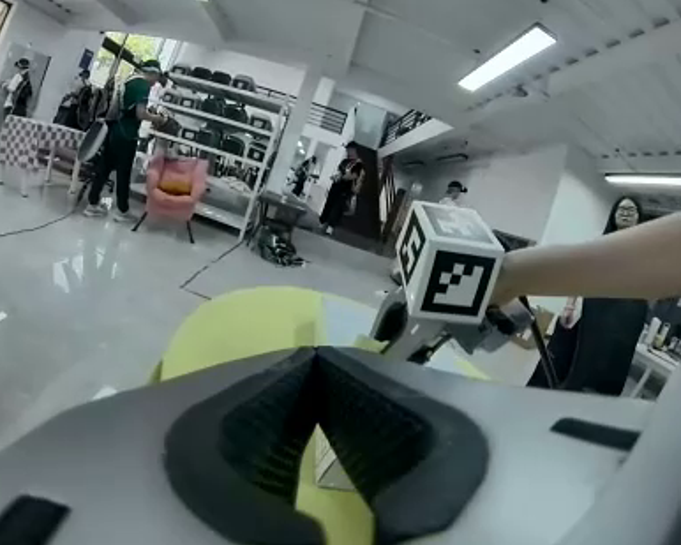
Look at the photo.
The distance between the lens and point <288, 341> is 0.4 m.
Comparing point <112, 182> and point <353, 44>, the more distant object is point <112, 182>.
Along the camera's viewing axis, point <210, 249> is 2.5 m out.
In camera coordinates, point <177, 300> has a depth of 1.5 m.
